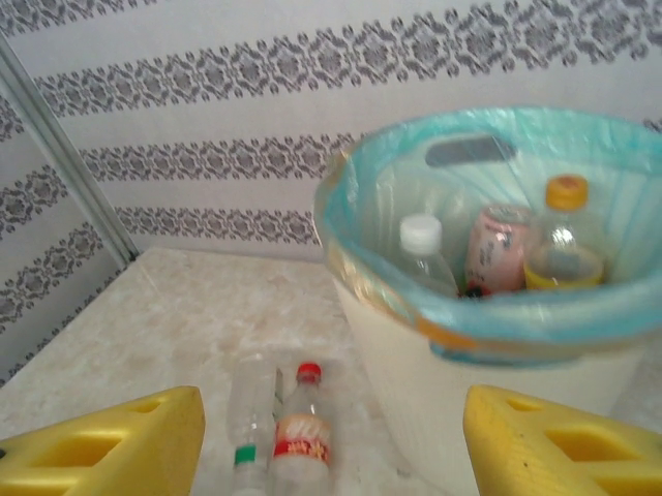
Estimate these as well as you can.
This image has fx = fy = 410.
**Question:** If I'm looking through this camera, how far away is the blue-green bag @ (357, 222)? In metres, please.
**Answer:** About 0.364 metres

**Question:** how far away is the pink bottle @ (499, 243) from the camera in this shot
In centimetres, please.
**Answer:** About 39.1 centimetres

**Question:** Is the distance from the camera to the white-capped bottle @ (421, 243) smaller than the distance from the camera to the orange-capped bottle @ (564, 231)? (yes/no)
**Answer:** Yes

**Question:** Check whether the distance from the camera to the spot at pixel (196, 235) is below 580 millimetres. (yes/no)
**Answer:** No

